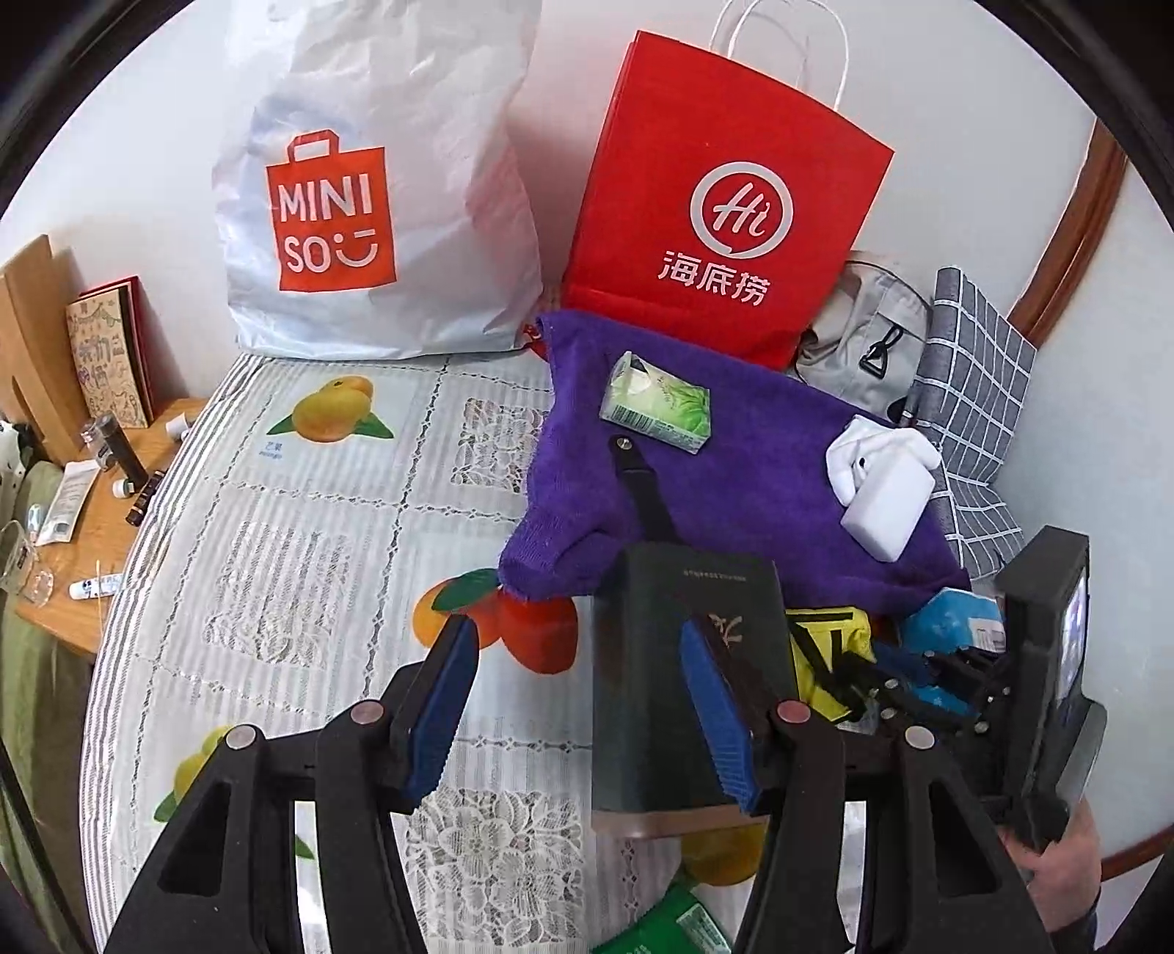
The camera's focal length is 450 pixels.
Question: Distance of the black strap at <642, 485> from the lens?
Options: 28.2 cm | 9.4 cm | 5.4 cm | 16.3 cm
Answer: 28.2 cm

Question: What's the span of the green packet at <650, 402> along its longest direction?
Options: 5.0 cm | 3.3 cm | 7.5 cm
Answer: 7.5 cm

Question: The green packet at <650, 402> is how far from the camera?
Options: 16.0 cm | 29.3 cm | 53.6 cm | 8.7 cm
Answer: 29.3 cm

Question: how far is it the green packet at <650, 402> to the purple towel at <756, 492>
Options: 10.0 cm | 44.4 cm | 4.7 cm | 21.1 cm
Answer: 10.0 cm

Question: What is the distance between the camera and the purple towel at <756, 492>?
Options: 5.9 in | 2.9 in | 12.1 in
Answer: 12.1 in

